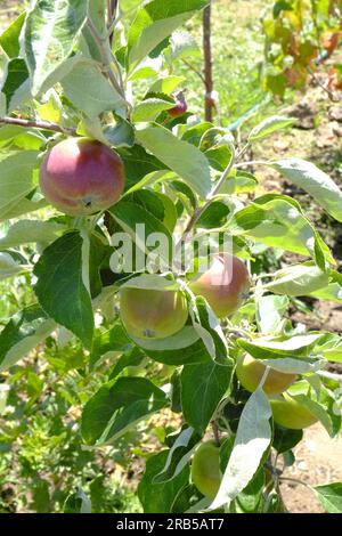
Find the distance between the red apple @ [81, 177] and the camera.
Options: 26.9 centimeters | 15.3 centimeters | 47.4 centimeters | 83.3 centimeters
83.3 centimeters

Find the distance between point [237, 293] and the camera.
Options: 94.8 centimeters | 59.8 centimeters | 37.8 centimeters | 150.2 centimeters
94.8 centimeters

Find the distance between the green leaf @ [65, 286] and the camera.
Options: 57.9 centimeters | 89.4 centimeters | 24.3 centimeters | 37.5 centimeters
89.4 centimeters

